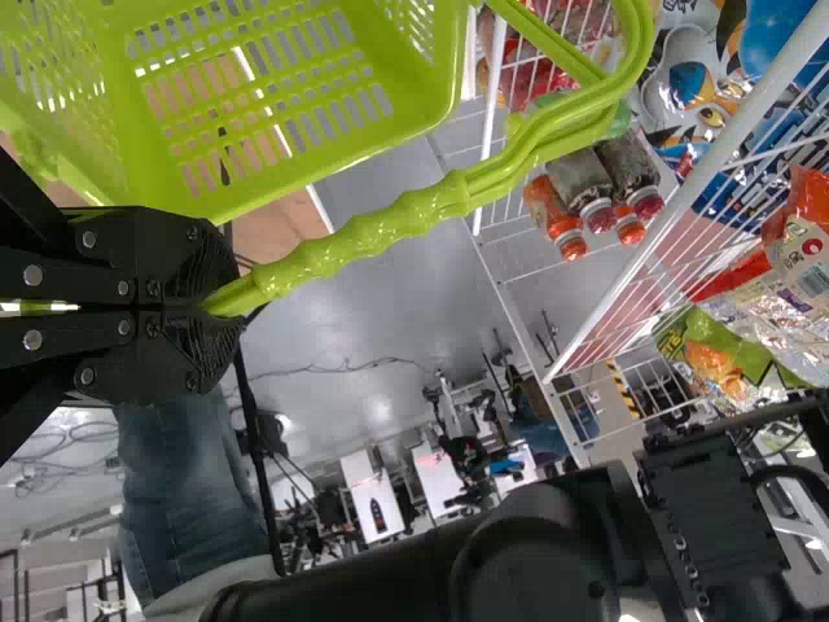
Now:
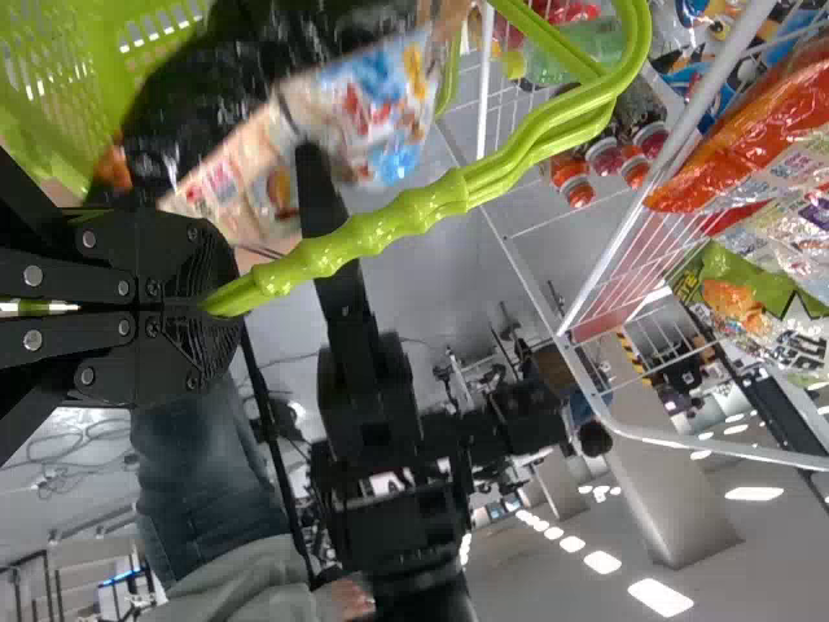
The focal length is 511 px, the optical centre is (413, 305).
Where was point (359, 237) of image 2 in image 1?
moved
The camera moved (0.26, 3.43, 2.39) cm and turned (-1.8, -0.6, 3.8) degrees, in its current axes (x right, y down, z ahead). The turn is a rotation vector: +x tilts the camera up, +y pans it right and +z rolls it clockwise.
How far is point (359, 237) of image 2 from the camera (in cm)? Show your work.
In image 1: it moved, so can't triangulate
Depth ≈ 17.4 cm
